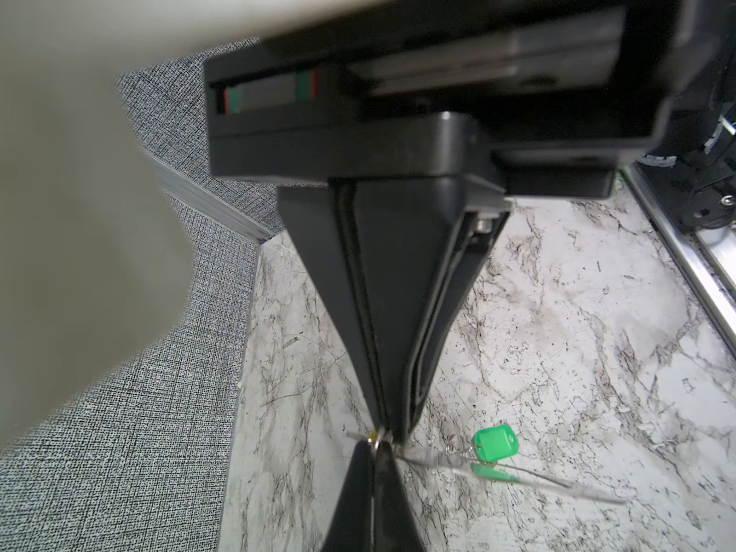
1. Need depth of pixel (594, 502) from the camera. In millimeters, please.
267 mm.
2. Estimate how far from the lens pixel (212, 130) is. In millimeters, please.
82 mm.
3. please estimate depth for pixel (670, 486)
In millimeters, please.
244 mm.
4. How far from the camera would you say pixel (308, 211) is in millimeters?
73 mm.
5. what is distance of pixel (480, 318) to the camera
In millimeters, please.
391 mm.
